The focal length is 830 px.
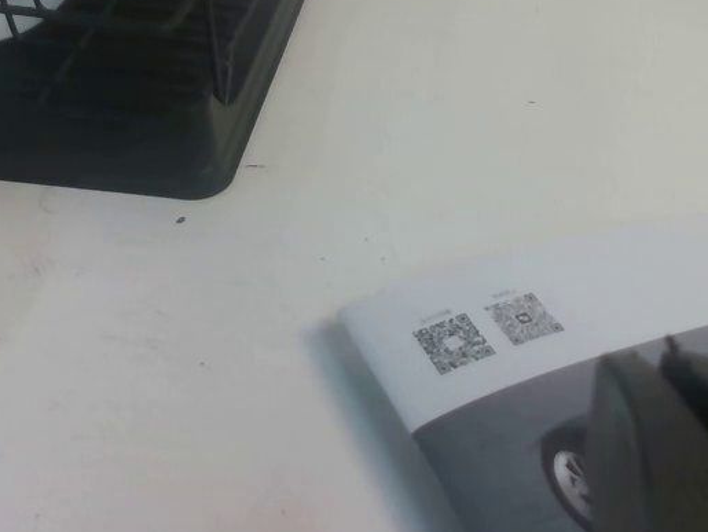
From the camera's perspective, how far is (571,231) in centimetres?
32.8

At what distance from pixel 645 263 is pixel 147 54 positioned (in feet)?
0.688

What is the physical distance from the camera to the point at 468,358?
0.264 meters

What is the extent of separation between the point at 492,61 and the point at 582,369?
0.707ft

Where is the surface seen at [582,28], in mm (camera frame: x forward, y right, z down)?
(456, 124, -130)

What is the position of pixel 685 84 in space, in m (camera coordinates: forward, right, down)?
(0.412, 0.162, -0.089)

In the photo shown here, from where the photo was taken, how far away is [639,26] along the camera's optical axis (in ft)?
1.497

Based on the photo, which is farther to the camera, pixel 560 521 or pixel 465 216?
pixel 465 216

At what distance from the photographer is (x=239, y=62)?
1.182ft

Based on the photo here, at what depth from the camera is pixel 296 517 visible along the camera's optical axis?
236mm

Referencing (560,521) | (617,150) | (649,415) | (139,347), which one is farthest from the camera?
(617,150)

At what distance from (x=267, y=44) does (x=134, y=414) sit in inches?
8.07

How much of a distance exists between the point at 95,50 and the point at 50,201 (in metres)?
0.065

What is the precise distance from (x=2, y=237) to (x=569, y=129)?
24.8 cm

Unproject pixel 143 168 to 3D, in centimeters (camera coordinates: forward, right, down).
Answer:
(33.0, -8.4, -3.9)

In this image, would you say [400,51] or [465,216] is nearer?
[465,216]

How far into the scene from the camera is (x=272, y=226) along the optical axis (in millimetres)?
329

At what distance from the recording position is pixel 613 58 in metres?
0.431

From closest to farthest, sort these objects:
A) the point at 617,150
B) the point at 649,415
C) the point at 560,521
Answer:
1. the point at 649,415
2. the point at 560,521
3. the point at 617,150

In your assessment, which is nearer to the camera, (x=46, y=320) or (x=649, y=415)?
(x=649, y=415)

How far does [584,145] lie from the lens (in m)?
0.373

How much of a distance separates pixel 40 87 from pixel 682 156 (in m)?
0.270

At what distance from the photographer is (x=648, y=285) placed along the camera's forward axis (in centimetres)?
29.7
